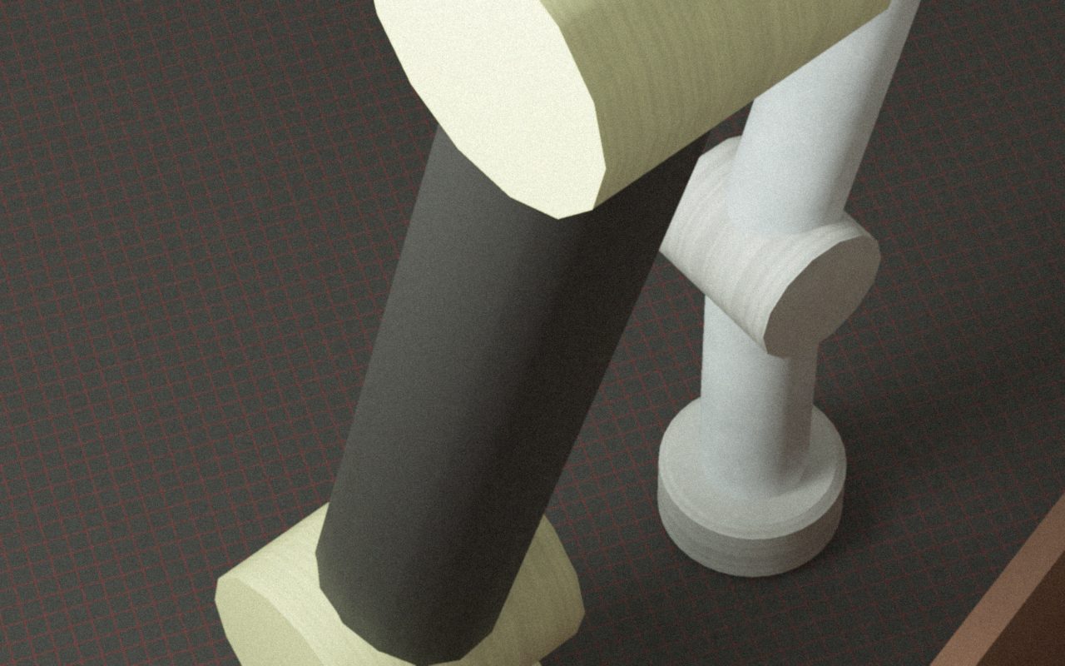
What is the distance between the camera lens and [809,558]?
1424 mm

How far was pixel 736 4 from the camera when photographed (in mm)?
831

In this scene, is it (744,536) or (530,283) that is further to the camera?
(744,536)

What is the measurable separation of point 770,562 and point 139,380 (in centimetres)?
27.8

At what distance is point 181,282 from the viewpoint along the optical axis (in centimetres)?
151.7

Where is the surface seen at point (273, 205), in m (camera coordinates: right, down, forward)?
(-0.112, -0.055, 1.541)

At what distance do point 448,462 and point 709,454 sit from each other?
341 mm

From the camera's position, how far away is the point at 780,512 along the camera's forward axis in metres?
1.40

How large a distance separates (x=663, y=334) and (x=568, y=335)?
1.681ft

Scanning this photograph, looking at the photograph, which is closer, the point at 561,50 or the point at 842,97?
the point at 561,50

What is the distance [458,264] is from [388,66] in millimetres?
631

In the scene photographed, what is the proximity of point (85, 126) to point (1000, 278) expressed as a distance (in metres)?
0.41

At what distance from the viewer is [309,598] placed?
1224 mm

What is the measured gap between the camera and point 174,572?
4.690 feet

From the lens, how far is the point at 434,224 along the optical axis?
0.97 m

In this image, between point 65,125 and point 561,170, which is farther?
point 65,125

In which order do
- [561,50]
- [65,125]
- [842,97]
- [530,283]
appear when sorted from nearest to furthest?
1. [561,50]
2. [530,283]
3. [842,97]
4. [65,125]

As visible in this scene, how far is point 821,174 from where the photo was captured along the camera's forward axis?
1.26 meters

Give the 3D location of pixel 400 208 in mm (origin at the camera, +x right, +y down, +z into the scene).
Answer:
(-57, -54, 1539)

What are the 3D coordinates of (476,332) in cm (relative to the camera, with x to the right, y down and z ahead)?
(-1.6, 0.0, 99.2)

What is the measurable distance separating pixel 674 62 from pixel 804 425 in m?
0.57

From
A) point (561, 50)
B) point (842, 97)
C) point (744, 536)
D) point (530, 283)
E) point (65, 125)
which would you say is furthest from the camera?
point (65, 125)

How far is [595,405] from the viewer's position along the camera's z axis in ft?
4.84
